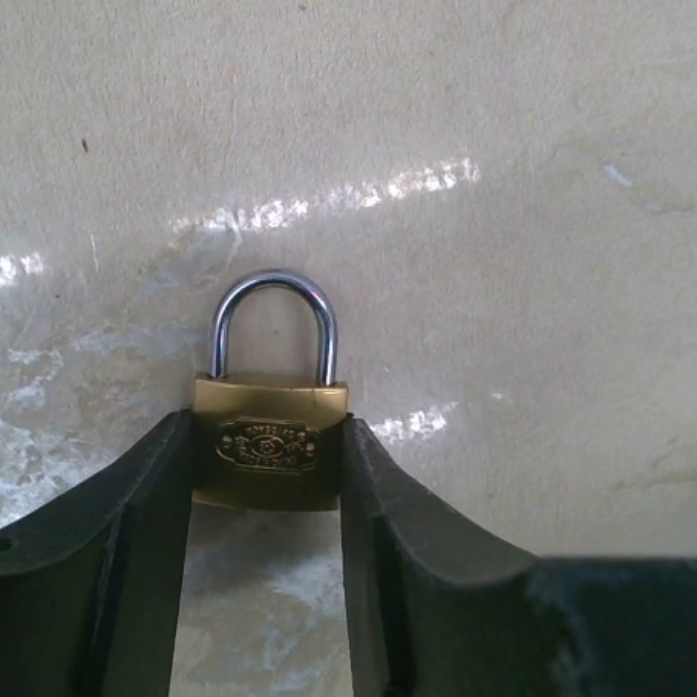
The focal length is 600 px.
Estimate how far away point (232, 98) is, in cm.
14.6
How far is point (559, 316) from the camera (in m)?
0.17
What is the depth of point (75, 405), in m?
0.15
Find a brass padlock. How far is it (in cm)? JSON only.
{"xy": [267, 455], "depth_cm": 14.2}
